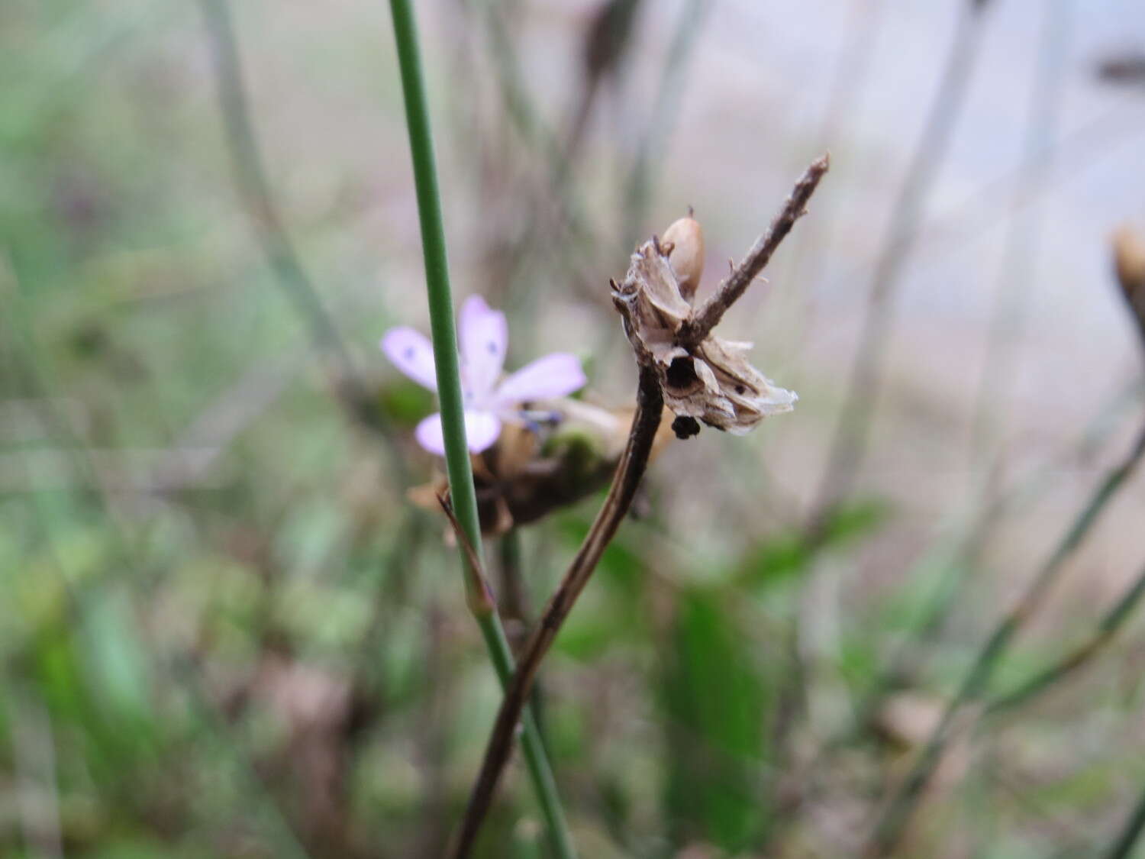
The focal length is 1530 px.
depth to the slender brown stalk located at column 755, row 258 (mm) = 65
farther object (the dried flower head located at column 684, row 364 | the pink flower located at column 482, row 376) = pink flower
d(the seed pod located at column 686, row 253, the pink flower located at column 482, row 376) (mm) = 24
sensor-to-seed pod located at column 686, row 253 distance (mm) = 73
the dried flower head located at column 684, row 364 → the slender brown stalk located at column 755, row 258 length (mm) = 7
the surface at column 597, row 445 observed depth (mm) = 89
